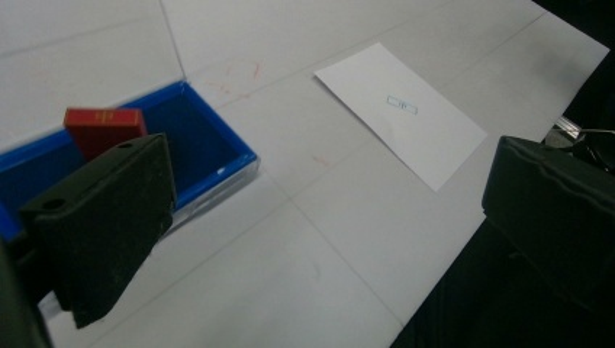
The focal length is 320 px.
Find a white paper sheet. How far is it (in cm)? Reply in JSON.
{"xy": [430, 134], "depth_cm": 28.6}
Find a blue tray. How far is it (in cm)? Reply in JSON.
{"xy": [213, 161], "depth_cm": 20.2}
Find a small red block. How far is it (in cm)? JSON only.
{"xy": [99, 126], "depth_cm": 15.1}
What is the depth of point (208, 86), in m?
0.25
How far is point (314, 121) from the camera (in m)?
0.26
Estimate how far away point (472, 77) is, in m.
0.35
